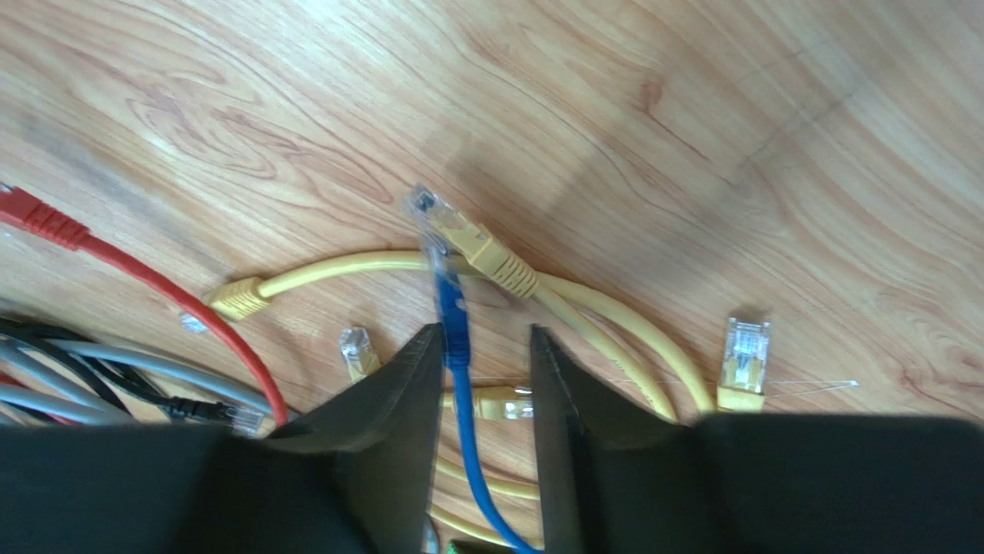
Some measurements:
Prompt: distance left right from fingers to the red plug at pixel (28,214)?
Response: Left by 143 mm

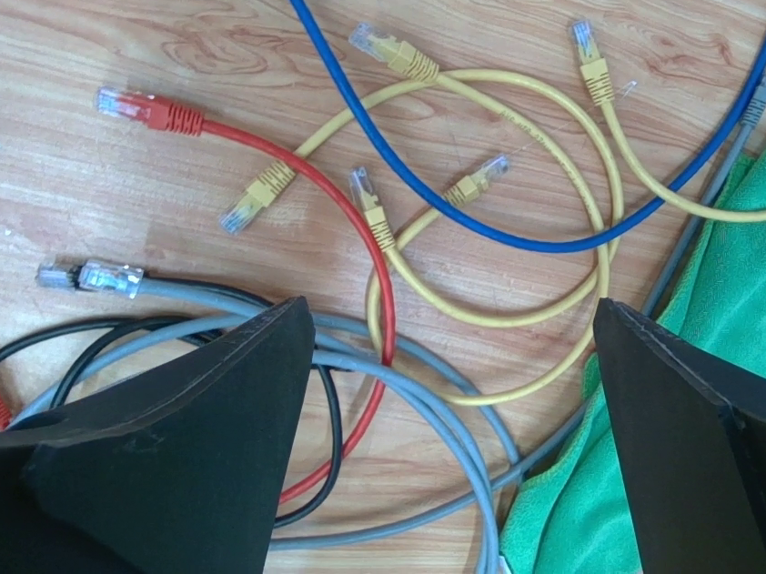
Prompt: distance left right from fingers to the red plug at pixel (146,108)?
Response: Left by 136 mm

